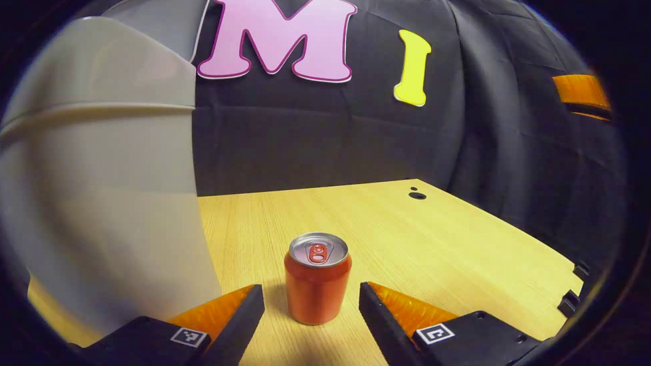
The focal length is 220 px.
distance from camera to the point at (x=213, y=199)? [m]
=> 0.505m
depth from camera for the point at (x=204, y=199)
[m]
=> 0.499m
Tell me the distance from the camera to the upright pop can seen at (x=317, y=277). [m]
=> 0.175m
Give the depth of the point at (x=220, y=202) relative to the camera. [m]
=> 0.490m
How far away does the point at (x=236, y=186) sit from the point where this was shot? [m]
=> 0.533m
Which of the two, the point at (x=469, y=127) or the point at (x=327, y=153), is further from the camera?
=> the point at (x=469, y=127)
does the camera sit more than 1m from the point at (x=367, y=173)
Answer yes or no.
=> no
